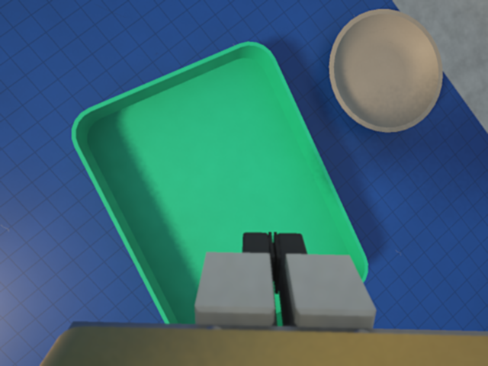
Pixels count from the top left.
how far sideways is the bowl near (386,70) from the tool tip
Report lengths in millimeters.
82 millimeters right.
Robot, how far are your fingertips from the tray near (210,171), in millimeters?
Estimated at 90 millimeters.
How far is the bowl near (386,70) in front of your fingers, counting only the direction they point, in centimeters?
Close to 12.5 centimeters.
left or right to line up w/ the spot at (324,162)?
Right!
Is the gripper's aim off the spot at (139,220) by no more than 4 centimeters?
Nope
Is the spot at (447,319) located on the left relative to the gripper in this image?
Nope
